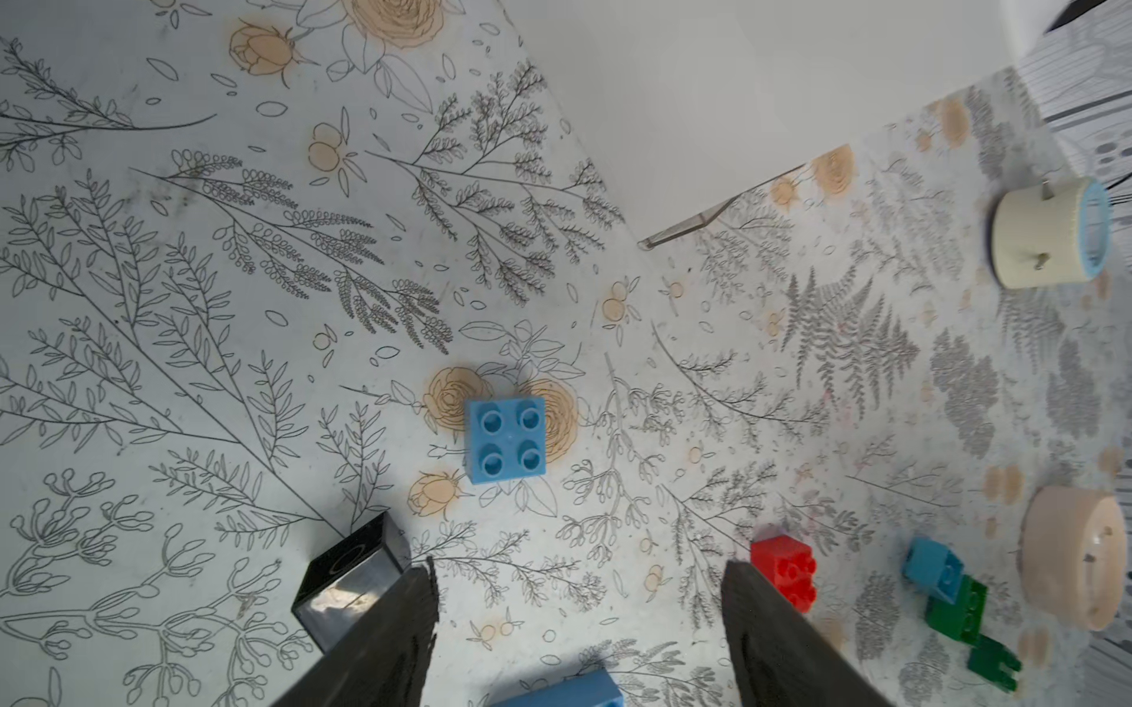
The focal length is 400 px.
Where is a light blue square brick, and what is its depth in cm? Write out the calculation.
Location: (933, 568)
Edges: (906, 558), (961, 580)
Apparent size = √((961 - 906)² + (580 - 558)²) = 59 px
Actual size ≈ 4.3 cm
Distance = focal length · actual size / apparent size = 400 · 4.3 / 59 = 29.2 cm
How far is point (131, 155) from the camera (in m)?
0.133
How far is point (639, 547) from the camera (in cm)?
21.6
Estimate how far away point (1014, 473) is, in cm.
39.2
